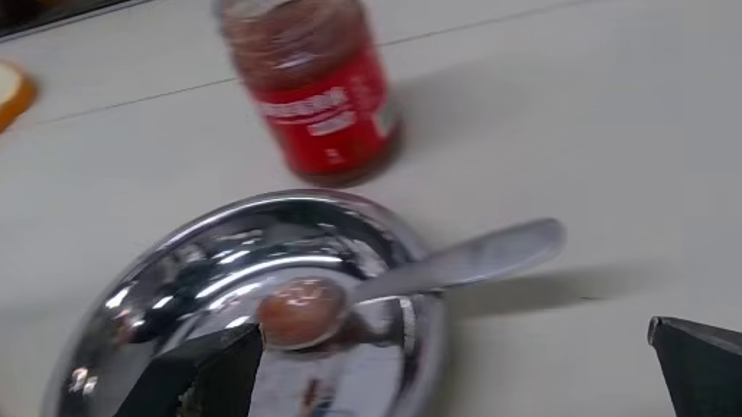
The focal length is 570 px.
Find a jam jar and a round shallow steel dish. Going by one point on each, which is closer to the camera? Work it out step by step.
Jam jar: at (295, 26), depth ≈ 20.7 cm
Round shallow steel dish: at (337, 407), depth ≈ 18.4 cm
Compare the depths: 18.4 < 20.7
Answer: round shallow steel dish
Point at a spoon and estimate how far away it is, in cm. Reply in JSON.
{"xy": [305, 313], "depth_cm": 21.2}
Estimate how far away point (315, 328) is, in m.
0.207
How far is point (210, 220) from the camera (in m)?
0.234
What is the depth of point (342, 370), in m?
0.192
